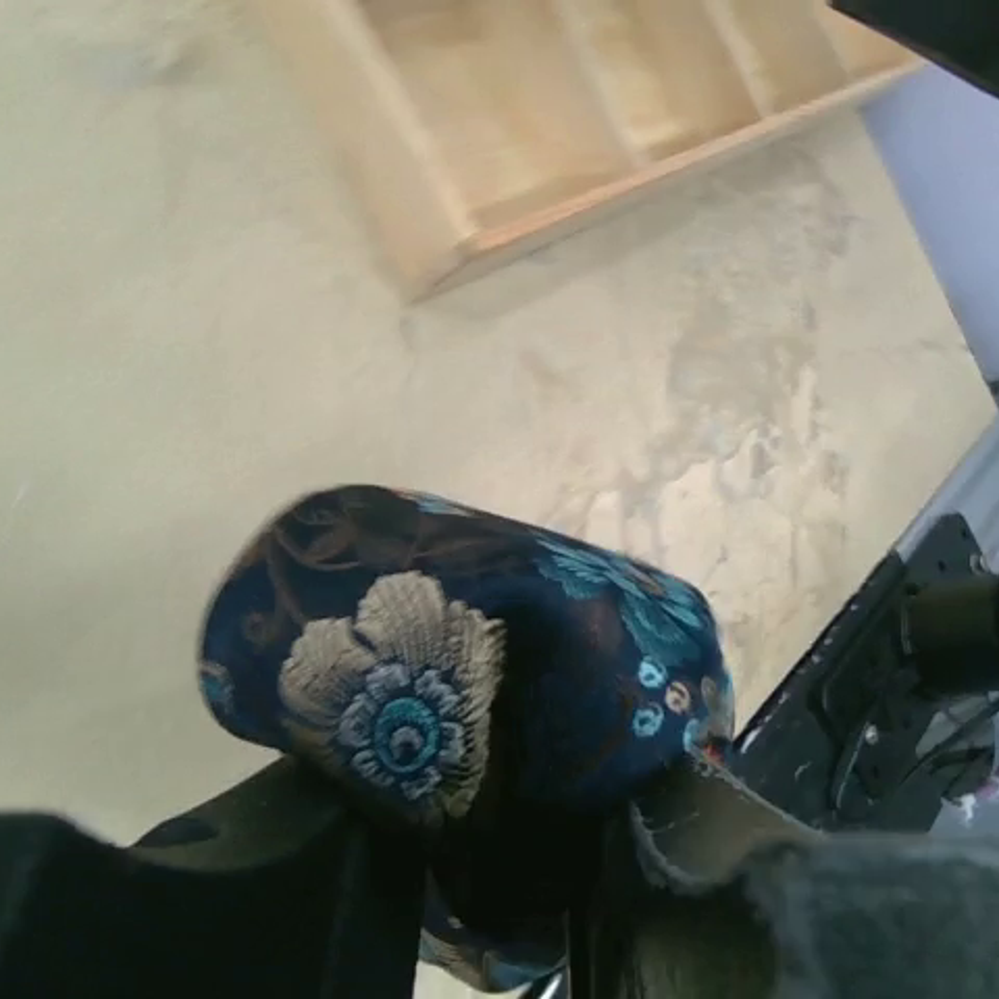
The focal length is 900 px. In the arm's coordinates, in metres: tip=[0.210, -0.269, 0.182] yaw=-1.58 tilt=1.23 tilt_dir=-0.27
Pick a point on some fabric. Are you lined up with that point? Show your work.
Fabric: pixel (448, 650)
Where the gripper would land if it went straight down: (516, 659)
Offset right in the picture ≈ -0.036 m
Offset up in the picture ≈ -0.007 m
Picture right, in the arm's axes = (cos(yaw), sin(yaw)) = (cos(-1.58), sin(-1.58)) = (-0.009, -1.000)
Picture up, in the arm's axes = (-sin(yaw), cos(yaw)) = (1.000, -0.009)
Move = offset right * picture right + offset up * picture up = -0.036 * (-0.009, -1.000) + (-0.007) * (1.000, -0.009) = (-0.007, 0.036) m
New position = tip + move = (0.210, -0.269) + (-0.007, 0.036) = (0.203, -0.233) m
Distance to move = sqrt((-0.007)^2 + 0.036^2) = 0.037 m
Lined up (within 0.02 m)? 0.037 >= 0.02, so no
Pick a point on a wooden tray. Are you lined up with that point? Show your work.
Wooden tray: pixel (515, 113)
Where the gripper would land if it went straight down: (516, 659)
Offset right in the picture ≈ 0.098 m
Offset up in the picture ≈ 0.280 m
Picture right, in the arm's axes = (cos(yaw), sin(yaw)) = (cos(-1.58), sin(-1.58)) = (-0.009, -1.000)
Picture up, in the arm's axes = (-sin(yaw), cos(yaw)) = (1.000, -0.009)
Move = offset right * picture right + offset up * picture up = 0.098 * (-0.009, -1.000) + 0.280 * (1.000, -0.009) = (0.279, -0.101) m
New position = tip + move = (0.210, -0.269) + (0.279, -0.101) = (0.489, -0.370) m
Distance to move = sqrt(0.279^2 + (-0.101)^2) = 0.297 m
Lined up (within 0.02 m)? 0.297 >= 0.02, so no
